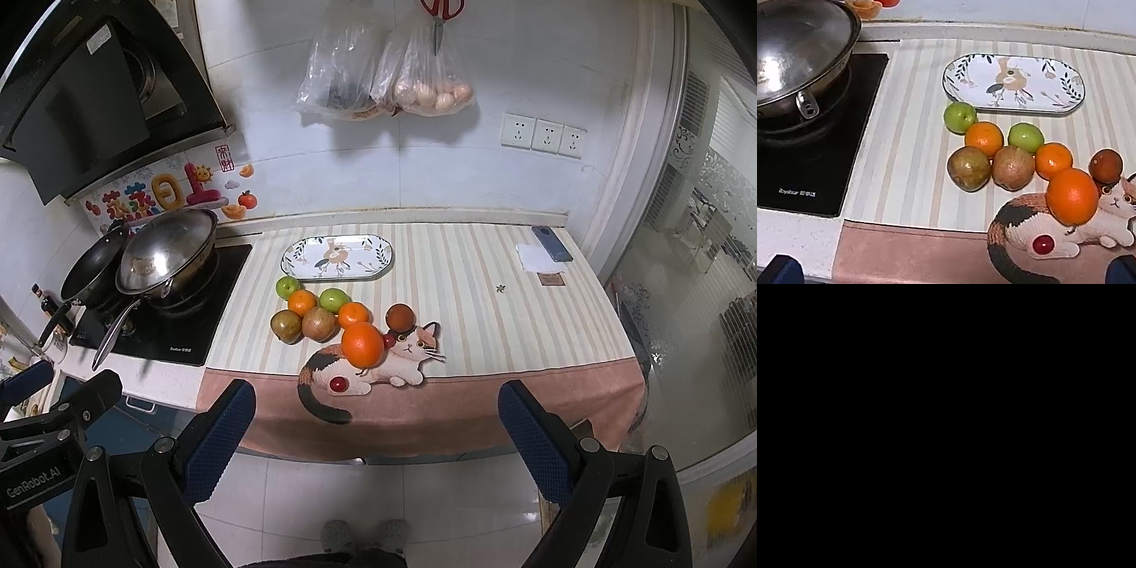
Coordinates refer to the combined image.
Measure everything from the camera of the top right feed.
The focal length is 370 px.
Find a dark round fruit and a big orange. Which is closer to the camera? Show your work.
Dark round fruit: at (1105, 165), depth ≈ 55.0 cm
Big orange: at (1072, 196), depth ≈ 49.6 cm
Depths: 49.6 < 55.0
Answer: big orange
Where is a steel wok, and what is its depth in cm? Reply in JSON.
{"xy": [776, 60], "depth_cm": 50.8}
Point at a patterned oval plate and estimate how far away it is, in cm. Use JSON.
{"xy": [1012, 84], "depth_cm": 71.9}
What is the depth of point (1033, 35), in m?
0.795
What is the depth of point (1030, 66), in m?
0.739
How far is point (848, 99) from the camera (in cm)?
70.3
